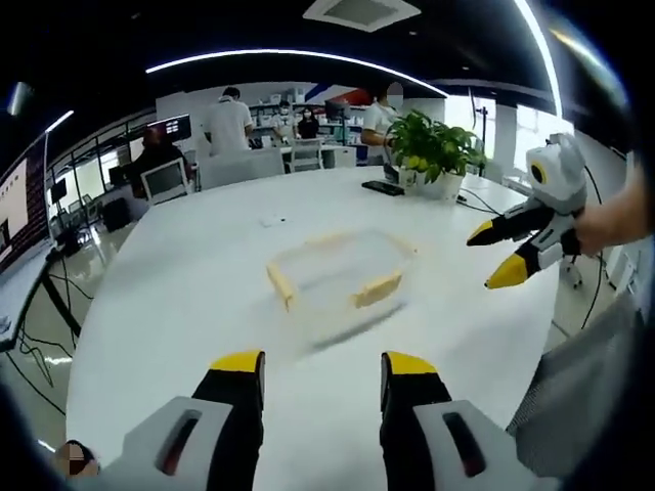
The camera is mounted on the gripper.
Operator: As seen in the photo, which lies farther from the camera: the point at 350,340 or the point at 201,147?
Robot: The point at 201,147.
Operator: Which would the camera see as farther away: the point at 253,162 or the point at 467,116?
Robot: The point at 467,116.
Operator: The point at 253,162 from the point at 368,189, distance?
Robot: 25.4 inches.
